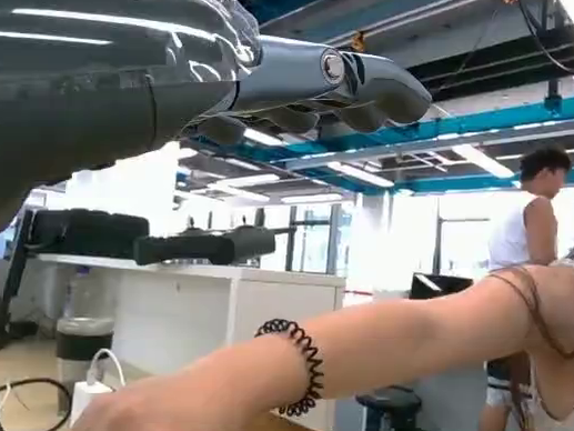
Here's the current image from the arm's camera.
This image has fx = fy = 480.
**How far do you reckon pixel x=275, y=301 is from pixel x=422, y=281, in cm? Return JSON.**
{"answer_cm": 262.2}

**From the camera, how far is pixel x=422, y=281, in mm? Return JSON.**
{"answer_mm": 3086}

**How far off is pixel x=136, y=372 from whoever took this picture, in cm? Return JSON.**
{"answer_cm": 109.2}

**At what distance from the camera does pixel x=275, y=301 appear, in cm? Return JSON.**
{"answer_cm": 64.8}

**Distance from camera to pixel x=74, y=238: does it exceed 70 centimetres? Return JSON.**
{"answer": true}

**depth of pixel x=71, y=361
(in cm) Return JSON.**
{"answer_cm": 75.2}

